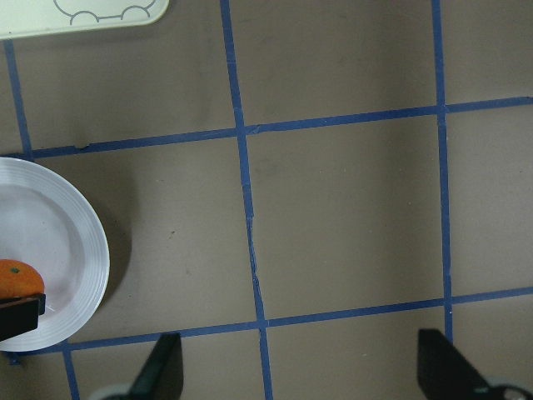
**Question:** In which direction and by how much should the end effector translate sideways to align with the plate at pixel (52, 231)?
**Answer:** Left: 26.6 centimetres.

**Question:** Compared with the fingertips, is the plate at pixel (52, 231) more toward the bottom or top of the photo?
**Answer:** Top.

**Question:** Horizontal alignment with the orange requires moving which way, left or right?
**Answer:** Left.

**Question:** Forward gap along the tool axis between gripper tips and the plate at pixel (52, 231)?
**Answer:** 29.3 centimetres.

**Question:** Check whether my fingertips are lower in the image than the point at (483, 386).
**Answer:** No.

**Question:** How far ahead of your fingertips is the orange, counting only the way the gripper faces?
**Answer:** 23.2 centimetres.

